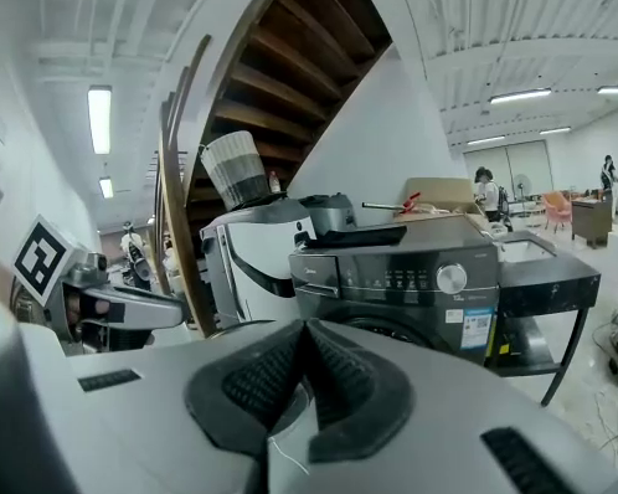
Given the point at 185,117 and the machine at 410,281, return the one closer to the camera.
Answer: the machine at 410,281
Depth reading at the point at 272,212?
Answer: 0.97 metres
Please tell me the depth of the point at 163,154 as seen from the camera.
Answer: 1.33 metres
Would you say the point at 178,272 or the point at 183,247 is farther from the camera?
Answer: the point at 178,272
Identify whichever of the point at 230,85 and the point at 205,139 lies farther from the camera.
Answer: the point at 205,139
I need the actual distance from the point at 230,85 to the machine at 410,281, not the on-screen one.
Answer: 1.50 metres
